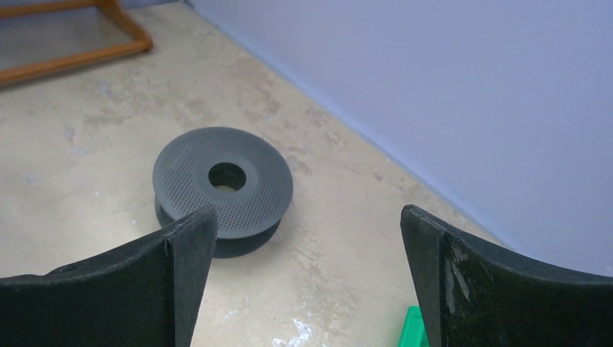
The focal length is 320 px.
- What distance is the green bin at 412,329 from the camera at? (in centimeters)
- 44.0 centimeters
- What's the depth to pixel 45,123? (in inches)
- 19.3 inches
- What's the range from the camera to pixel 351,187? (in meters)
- 0.620 meters
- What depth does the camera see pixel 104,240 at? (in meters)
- 0.415 meters
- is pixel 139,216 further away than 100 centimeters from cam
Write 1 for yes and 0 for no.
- 0
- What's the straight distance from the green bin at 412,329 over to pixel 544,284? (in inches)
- 17.2 inches
